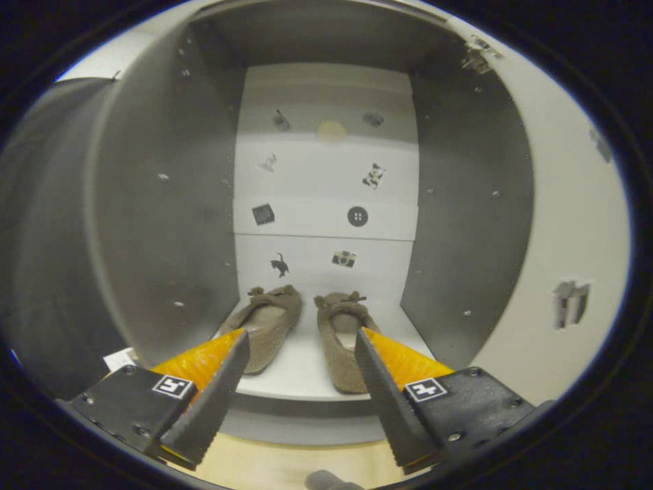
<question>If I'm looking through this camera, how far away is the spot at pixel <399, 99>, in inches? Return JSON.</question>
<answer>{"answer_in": 13.9}</answer>
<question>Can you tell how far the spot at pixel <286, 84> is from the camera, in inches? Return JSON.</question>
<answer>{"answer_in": 13.4}</answer>
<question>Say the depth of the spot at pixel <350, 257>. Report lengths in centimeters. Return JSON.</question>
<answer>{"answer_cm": 42.8}</answer>
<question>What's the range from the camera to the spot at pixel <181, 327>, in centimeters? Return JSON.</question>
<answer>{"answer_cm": 20.5}</answer>
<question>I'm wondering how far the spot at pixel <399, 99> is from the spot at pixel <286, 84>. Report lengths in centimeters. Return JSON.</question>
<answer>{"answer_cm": 24.7}</answer>
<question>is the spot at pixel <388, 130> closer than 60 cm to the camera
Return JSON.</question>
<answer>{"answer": true}</answer>
